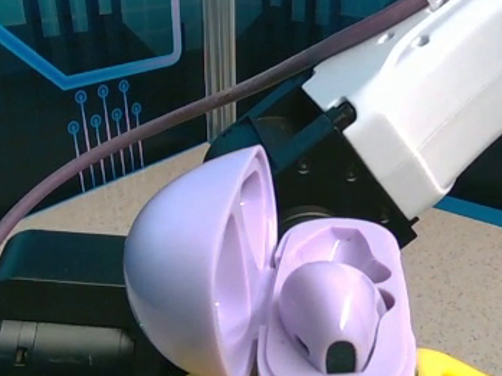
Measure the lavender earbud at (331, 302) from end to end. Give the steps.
Actual span: about 1.2 cm
Opposite edges: (313, 363), (343, 264)
Span in the image = sqrt((343 - 313)^2 + (363 - 264)^2) = 103 px
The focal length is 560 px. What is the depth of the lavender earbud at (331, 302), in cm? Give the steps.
Depth = focal length * actual span / span in the image = 560 * 1.2 / 103 = 6.5 cm
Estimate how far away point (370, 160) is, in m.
0.193
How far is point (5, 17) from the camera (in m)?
0.646
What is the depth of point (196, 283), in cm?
6.2
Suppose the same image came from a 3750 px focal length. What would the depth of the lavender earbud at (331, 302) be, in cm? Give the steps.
Depth = focal length * actual span / span in the image = 3750 * 1.2 / 103 = 43.7 cm
